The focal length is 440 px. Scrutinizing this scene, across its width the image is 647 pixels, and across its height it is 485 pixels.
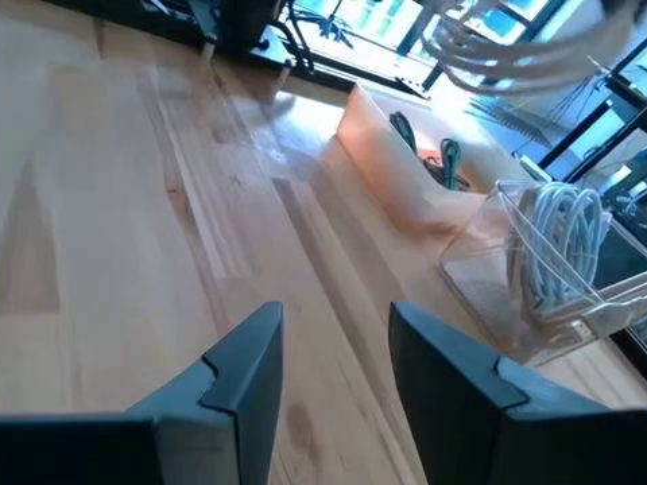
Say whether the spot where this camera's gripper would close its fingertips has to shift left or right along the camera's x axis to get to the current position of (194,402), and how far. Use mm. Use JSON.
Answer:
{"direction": "left", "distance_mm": 22}

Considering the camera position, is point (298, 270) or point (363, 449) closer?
point (363, 449)

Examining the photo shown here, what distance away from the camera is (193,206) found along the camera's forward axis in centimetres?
32.7

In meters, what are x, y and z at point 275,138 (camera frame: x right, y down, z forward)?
(-0.051, -0.111, 0.462)

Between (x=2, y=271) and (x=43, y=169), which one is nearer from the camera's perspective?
(x=2, y=271)

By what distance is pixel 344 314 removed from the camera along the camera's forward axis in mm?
336

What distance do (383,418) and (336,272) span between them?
0.121 metres

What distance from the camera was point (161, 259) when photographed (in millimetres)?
279

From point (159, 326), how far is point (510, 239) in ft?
1.014

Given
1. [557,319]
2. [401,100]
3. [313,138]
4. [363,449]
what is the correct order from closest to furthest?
[363,449]
[557,319]
[313,138]
[401,100]

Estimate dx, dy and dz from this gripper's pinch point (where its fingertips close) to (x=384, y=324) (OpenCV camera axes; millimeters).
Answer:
(44, 46, 243)

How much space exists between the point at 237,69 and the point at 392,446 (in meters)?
0.446

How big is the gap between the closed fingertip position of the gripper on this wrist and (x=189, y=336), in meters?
0.170

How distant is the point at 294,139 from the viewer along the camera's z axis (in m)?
0.483

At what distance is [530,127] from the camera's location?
4.599 metres

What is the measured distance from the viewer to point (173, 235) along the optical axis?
298mm

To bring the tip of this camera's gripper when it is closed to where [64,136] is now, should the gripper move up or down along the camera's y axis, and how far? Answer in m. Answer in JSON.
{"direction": "up", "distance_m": 0.095}

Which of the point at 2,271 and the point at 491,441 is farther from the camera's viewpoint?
the point at 2,271

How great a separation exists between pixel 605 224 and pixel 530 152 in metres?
4.133

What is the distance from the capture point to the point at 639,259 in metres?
0.519

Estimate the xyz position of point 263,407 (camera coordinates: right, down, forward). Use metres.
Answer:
(-0.011, 0.029, 0.076)

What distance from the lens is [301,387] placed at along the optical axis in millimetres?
271

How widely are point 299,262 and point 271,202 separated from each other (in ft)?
0.216

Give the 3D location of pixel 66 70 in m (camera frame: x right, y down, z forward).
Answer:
(-0.218, -0.146, 0.357)

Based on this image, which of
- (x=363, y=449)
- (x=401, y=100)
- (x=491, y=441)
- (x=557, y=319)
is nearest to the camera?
(x=491, y=441)

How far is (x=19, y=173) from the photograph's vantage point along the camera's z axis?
0.869 feet
